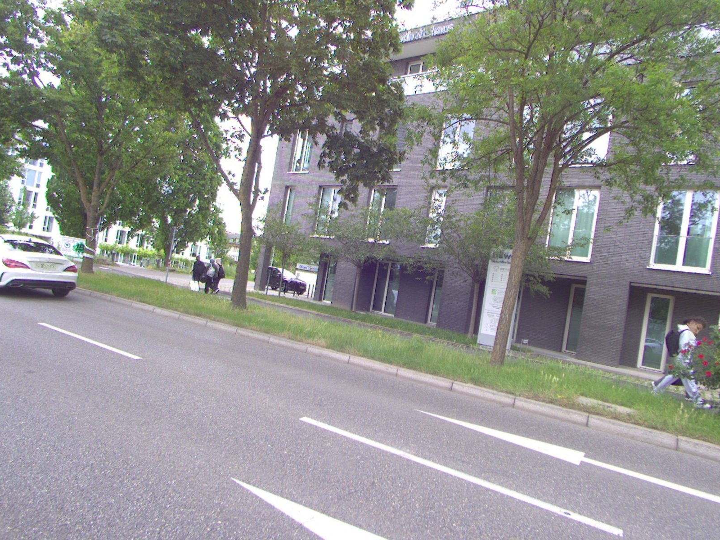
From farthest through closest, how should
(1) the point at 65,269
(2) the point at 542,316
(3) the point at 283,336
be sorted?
(2) the point at 542,316 > (1) the point at 65,269 > (3) the point at 283,336

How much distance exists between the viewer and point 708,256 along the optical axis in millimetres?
13888

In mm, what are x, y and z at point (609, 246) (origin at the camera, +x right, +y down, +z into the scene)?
(8872, -791, 15481)

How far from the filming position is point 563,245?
1684cm

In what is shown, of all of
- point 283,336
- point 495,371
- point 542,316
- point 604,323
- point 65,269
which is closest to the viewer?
point 495,371

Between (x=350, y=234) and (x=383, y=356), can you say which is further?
(x=350, y=234)

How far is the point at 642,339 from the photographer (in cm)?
1593

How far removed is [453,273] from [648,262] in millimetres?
6485

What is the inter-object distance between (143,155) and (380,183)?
11.3 m

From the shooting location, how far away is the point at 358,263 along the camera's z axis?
18.5 meters

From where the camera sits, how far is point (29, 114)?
17522 mm

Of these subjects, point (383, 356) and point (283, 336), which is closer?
point (383, 356)

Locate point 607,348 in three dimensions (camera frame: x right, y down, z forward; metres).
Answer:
(8.65, 2.62, 15.14)

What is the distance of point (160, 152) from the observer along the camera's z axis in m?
17.5

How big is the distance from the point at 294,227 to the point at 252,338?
11.7 meters

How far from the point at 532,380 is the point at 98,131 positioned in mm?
17596

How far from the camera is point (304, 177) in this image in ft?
83.4

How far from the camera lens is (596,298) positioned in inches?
612

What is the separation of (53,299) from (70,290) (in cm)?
77

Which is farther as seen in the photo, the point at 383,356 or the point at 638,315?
the point at 638,315

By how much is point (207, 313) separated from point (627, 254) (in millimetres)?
13764

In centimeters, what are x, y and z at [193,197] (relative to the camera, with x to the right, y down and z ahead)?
(-1416, -596, 3860)

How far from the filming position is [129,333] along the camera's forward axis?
324 inches
